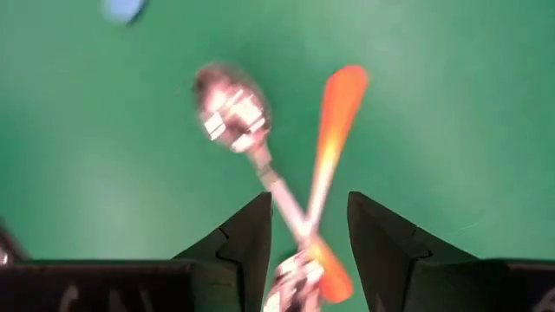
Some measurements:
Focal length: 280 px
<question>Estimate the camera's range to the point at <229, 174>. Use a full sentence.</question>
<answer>The point at <229, 174> is at a depth of 0.18 m.</answer>
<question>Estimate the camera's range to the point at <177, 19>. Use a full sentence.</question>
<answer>The point at <177, 19> is at a depth of 0.16 m.</answer>
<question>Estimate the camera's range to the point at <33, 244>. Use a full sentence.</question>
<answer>The point at <33, 244> is at a depth of 0.22 m.</answer>
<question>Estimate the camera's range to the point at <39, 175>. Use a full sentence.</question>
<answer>The point at <39, 175> is at a depth of 0.21 m.</answer>
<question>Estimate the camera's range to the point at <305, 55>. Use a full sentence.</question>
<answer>The point at <305, 55> is at a depth of 0.16 m.</answer>
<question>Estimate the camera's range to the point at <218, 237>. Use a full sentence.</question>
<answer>The point at <218, 237> is at a depth of 0.07 m.</answer>
